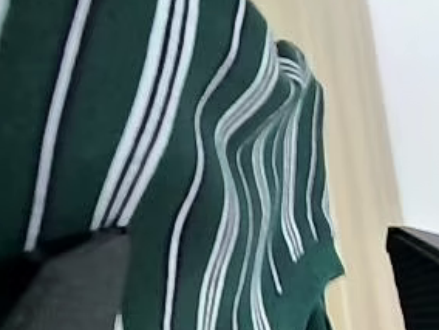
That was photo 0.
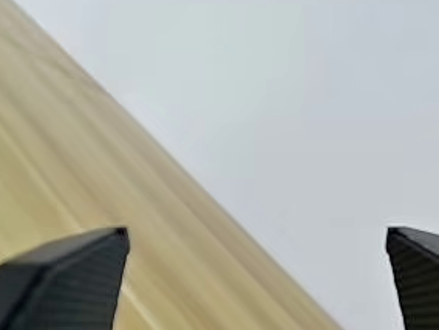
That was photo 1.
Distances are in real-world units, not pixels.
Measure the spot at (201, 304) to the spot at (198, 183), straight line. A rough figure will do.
approx 30 cm

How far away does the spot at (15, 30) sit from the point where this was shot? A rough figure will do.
78 cm or so.

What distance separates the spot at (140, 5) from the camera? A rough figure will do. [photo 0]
11 cm, roughly.

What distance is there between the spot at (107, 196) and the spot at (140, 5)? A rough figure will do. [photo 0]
It comes to 4 cm.

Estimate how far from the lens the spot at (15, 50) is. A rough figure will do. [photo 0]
Its depth is about 8 cm.

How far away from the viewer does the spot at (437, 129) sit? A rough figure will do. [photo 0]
Looks like 54 cm.

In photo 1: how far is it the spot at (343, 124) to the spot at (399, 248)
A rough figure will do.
Approximately 60 cm.

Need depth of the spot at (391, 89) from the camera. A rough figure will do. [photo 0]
It's 57 cm away.

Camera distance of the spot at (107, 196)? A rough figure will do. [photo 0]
The camera is 10 cm from the spot at (107, 196).

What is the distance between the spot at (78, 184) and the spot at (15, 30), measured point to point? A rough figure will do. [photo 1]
I'd say 40 cm.

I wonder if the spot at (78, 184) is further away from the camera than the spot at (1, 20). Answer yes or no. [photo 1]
No

